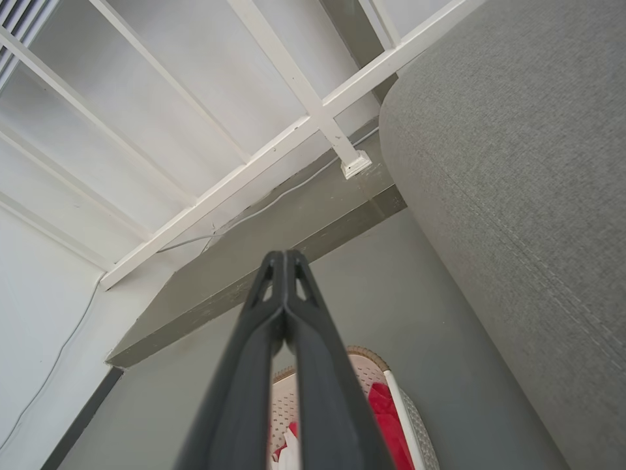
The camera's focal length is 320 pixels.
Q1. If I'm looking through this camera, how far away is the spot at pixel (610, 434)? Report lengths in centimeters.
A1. 16.4

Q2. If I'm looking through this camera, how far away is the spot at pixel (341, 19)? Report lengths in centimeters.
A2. 78.6

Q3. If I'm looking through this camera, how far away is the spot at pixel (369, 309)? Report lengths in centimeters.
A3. 63.3

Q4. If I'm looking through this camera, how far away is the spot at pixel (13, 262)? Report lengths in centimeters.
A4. 79.8

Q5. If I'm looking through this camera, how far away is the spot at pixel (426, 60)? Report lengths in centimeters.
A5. 39.1

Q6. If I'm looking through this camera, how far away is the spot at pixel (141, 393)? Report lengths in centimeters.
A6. 90.0

